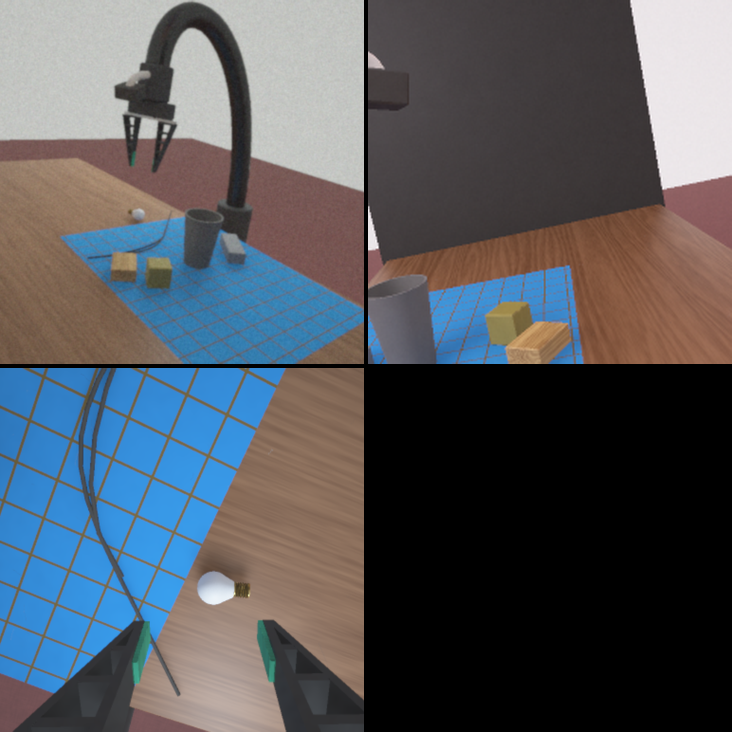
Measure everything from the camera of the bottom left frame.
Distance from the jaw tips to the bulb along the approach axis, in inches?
Roughly 3.8 inches
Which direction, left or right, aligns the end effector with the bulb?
Right
